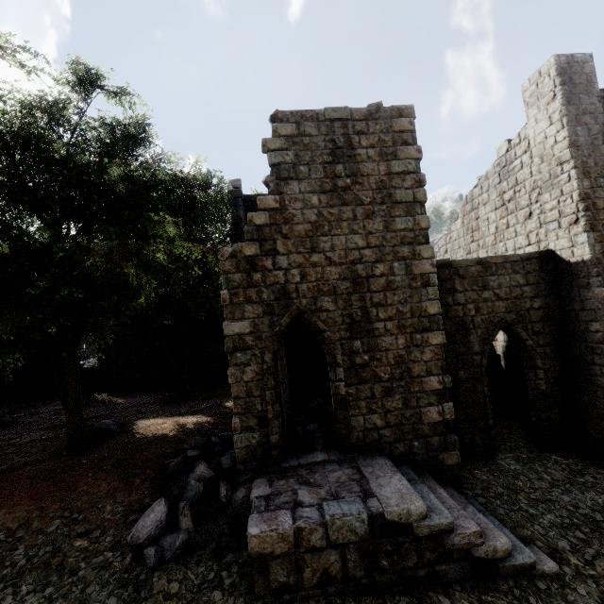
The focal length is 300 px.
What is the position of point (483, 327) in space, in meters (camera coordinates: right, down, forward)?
(5.95, 0.85, 9.90)

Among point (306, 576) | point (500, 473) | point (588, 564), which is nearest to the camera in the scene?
point (306, 576)

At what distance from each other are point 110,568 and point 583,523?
10.5 m

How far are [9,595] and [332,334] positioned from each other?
26.9 feet

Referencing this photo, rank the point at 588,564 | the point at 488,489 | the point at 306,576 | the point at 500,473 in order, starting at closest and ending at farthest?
the point at 306,576 < the point at 588,564 < the point at 488,489 < the point at 500,473

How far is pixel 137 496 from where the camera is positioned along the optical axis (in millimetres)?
7902

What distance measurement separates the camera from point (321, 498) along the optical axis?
6.43 metres

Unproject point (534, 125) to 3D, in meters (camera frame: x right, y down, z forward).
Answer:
(7.93, -6.03, 10.29)

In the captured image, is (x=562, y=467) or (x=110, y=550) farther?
(x=562, y=467)

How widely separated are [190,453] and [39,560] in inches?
138

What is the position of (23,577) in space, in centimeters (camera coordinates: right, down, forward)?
(-548, 540, 593)

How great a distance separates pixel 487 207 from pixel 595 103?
4601mm

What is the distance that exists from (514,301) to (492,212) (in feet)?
16.8

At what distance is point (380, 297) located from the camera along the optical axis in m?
8.48

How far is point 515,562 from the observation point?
592cm

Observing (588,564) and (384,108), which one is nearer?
(588,564)

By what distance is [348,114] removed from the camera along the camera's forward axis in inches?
342

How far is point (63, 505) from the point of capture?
759 centimetres

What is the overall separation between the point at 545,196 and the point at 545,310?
3.86 metres

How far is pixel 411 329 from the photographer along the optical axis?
8500mm

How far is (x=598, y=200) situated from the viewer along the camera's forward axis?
360 inches

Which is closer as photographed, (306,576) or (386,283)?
(306,576)

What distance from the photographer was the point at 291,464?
7867 mm
